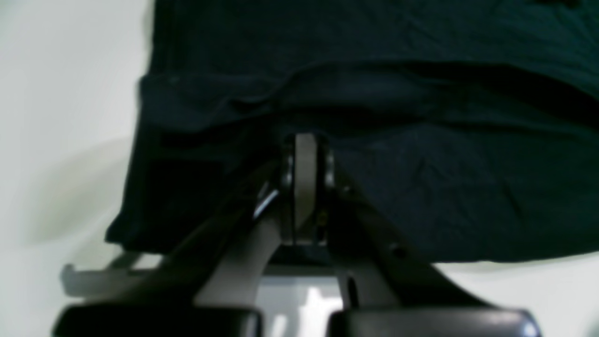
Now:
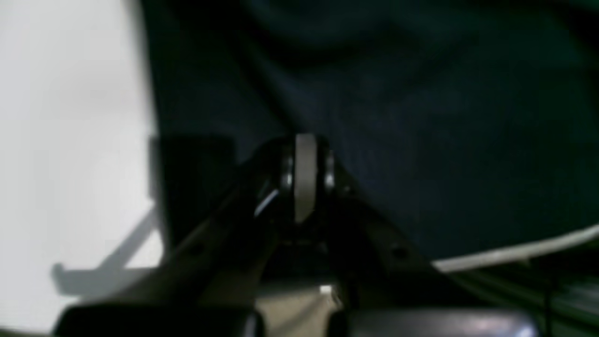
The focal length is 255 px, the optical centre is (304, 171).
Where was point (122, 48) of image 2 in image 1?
out of view
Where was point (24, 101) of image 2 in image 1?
out of view
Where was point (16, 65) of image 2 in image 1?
out of view
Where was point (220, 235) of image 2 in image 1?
on the gripper
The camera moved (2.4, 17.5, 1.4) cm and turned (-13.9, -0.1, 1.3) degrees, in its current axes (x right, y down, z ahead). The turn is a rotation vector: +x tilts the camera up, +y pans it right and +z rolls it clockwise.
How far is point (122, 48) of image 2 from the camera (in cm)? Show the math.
Match in image 1: out of view, so can't triangulate
Depth ≈ 14.9 cm
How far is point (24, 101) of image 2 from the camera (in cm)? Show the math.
Match in image 1: out of view, so can't triangulate
Depth ≈ 13.5 cm
